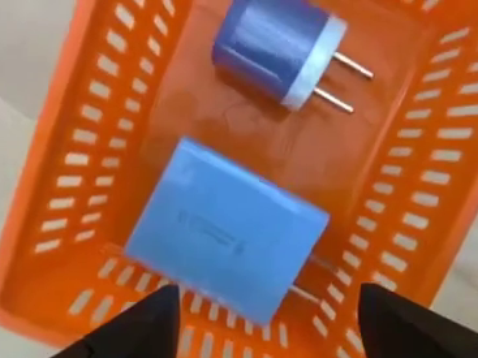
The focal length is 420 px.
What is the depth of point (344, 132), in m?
0.161
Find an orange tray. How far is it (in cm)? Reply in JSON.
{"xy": [451, 210], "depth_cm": 10.9}
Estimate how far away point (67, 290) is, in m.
0.122
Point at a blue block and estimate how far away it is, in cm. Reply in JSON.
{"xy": [225, 231], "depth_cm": 12.8}
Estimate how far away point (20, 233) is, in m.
0.103
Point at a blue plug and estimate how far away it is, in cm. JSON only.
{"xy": [275, 48], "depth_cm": 12.2}
